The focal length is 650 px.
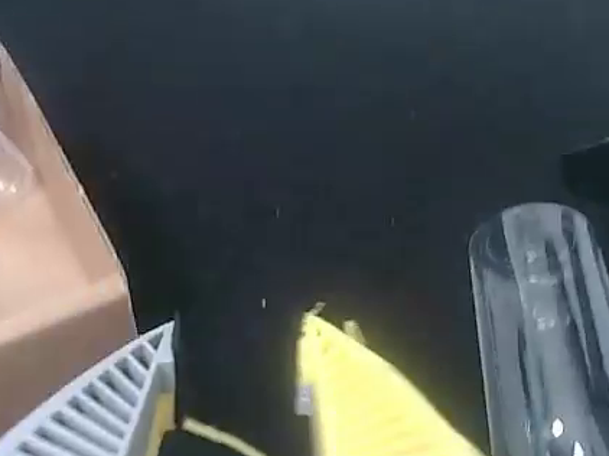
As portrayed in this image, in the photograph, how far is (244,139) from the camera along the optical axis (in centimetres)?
38.0

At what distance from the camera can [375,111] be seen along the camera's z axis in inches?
15.52

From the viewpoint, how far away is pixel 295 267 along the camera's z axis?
0.297m

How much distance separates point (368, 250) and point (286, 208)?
5.1cm

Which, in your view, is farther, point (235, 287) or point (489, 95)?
point (489, 95)

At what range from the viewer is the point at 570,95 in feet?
1.297

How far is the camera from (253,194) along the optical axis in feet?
1.116

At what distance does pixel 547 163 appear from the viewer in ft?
1.137

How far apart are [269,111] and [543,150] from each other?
0.519ft

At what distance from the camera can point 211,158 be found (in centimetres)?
36.7

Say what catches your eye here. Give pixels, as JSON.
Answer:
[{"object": "held bottle", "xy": [556, 370]}]

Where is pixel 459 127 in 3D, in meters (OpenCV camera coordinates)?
(0.088, -0.057, 0.376)

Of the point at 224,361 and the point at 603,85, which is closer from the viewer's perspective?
the point at 224,361

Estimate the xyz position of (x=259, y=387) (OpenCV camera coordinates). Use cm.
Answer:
(-1.7, 6.1, 24.8)

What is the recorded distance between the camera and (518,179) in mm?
337

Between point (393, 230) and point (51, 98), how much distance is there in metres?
0.253

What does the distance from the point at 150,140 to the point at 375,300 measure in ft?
0.592
